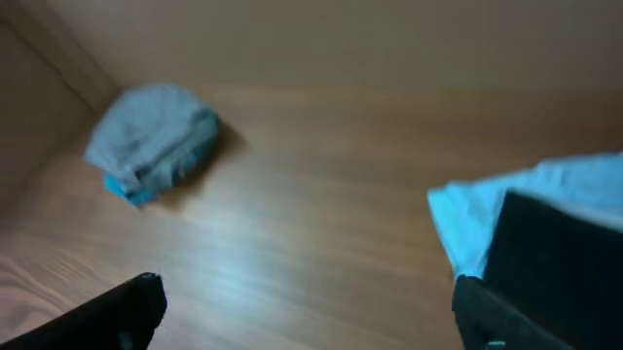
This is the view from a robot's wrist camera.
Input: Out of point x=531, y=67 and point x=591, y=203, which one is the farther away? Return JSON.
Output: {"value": "point x=531, y=67"}
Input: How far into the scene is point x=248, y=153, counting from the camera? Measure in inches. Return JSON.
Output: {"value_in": 26.3}
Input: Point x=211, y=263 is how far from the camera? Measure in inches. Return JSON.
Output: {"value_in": 20.9}
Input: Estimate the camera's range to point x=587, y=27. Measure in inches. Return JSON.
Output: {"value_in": 18.2}
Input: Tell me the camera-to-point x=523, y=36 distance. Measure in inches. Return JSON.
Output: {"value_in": 19.6}
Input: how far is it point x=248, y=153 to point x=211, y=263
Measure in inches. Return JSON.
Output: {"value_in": 9.5}
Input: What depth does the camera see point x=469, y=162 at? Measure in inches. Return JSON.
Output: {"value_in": 20.8}
